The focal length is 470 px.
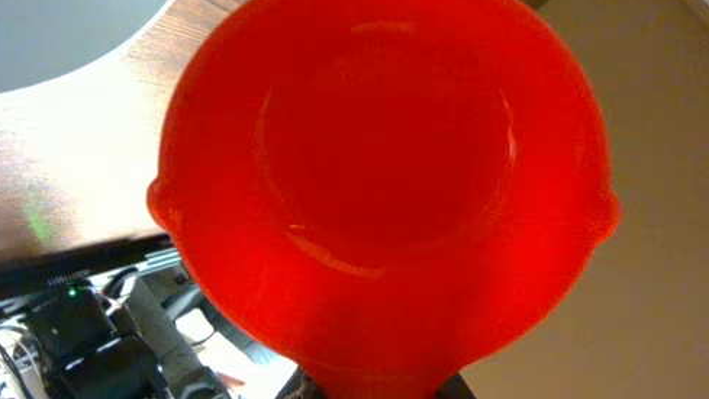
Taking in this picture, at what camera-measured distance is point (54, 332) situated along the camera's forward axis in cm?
45.4

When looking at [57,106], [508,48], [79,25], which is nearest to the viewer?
[508,48]

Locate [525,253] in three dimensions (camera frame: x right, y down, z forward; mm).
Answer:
(31, 10, 82)

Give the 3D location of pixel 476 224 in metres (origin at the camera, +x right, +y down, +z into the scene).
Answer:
(0.023, 0.005, 0.087)

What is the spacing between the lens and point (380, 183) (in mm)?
87

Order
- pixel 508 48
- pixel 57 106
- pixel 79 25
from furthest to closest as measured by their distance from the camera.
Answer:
pixel 57 106
pixel 79 25
pixel 508 48

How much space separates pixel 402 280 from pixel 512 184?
0.03 metres

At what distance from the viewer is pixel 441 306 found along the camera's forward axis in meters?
0.08

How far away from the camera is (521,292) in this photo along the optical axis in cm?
8.0

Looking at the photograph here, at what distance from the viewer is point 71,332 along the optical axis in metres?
0.46

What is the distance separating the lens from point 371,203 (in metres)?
0.09

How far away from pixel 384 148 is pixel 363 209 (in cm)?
1.2

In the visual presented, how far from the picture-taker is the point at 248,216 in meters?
0.09

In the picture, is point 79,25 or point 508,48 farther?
point 79,25

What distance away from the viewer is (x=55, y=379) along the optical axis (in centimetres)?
44.1

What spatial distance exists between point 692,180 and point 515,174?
0.78 m

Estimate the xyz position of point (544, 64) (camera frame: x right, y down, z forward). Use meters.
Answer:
(0.032, -0.023, 0.077)

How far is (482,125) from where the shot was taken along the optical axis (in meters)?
0.08

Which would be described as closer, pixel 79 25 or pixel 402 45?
pixel 402 45

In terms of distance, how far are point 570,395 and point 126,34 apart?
0.86 metres

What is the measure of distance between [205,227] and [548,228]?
6.0 cm

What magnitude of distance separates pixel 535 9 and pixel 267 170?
0.81 metres

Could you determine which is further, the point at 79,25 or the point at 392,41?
the point at 79,25
